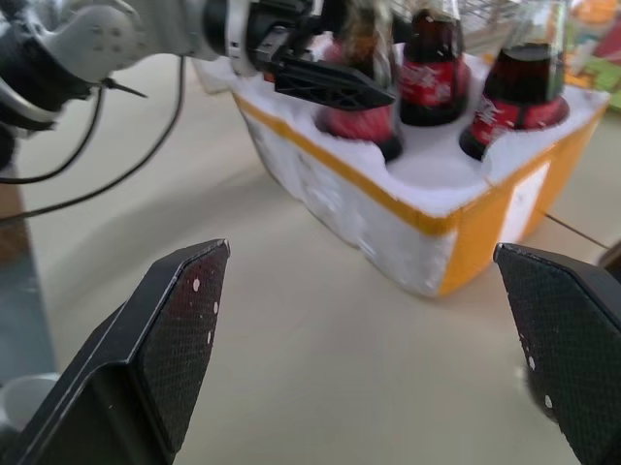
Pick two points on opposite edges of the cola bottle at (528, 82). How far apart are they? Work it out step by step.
True span ≈ 4.8 cm
Endpoints: (492, 66), (562, 98)
Apparent span = √((562 - 492)² + (98 - 66)²) = 77 px
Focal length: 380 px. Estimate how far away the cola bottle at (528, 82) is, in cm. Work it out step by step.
Distance = focal length × true span / apparent span = 380 × 4.8 / 77 = 23.7 cm
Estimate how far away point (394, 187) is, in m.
0.22
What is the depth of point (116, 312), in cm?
6.5
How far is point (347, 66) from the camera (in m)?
0.25
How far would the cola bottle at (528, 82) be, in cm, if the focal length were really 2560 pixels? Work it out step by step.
Distance = focal length × true span / apparent span = 2560 × 4.8 / 77 = 159.6 cm
